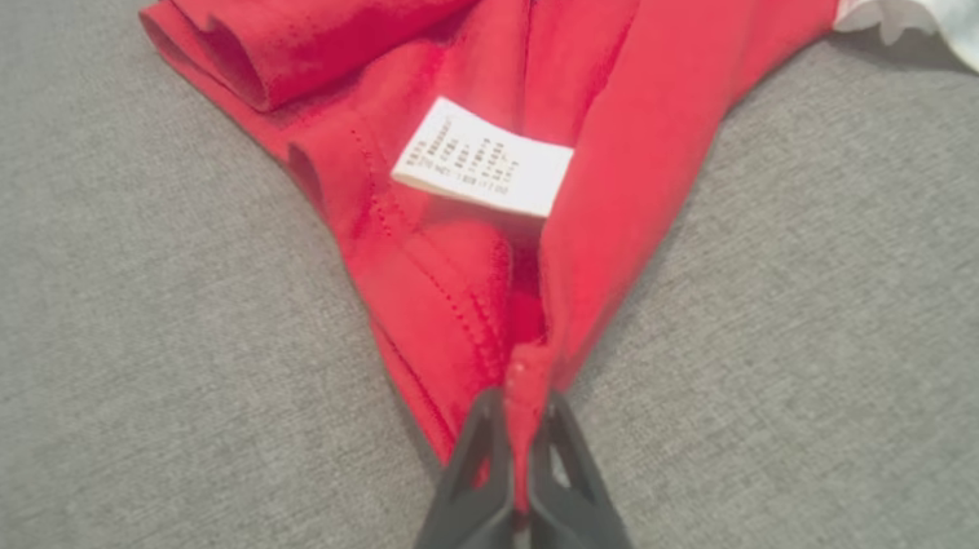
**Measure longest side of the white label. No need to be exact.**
Approximately 30 mm

